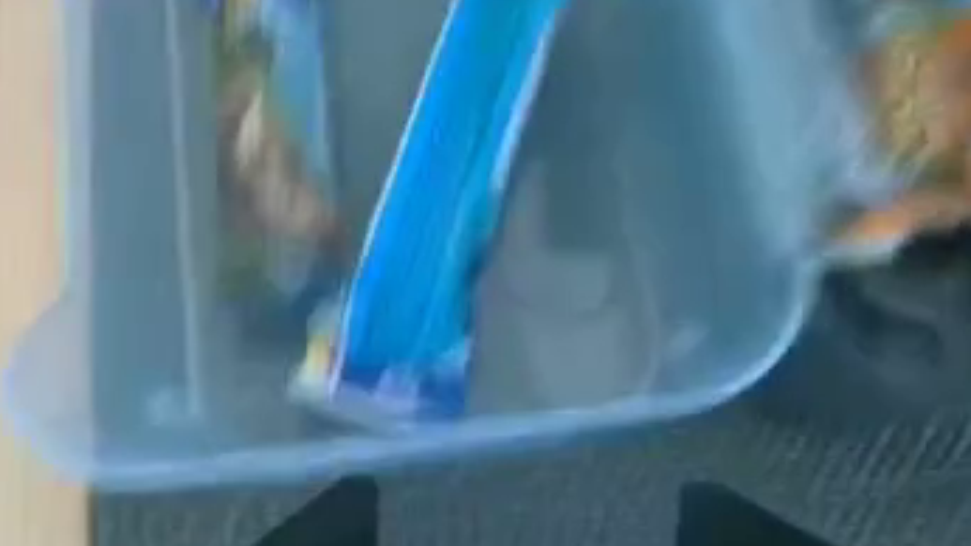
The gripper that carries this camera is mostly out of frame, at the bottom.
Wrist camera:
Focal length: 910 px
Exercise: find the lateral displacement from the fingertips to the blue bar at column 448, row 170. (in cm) left 1.0
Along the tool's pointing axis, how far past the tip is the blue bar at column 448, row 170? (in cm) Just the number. 11.7
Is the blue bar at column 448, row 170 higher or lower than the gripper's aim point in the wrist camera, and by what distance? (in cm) up 2.8
